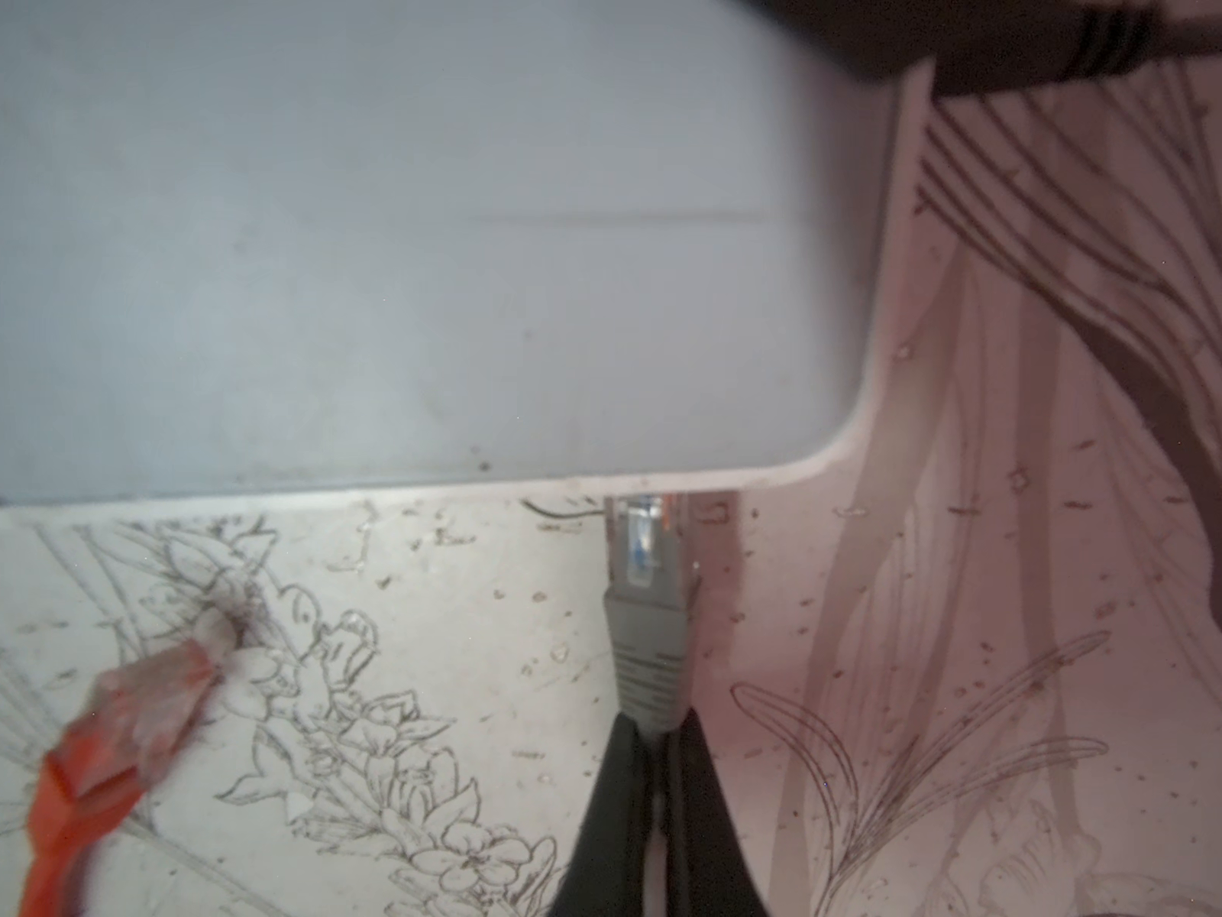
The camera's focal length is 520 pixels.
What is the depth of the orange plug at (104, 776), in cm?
8.0
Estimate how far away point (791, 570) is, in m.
0.088
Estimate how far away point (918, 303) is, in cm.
7.4
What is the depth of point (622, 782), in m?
0.074
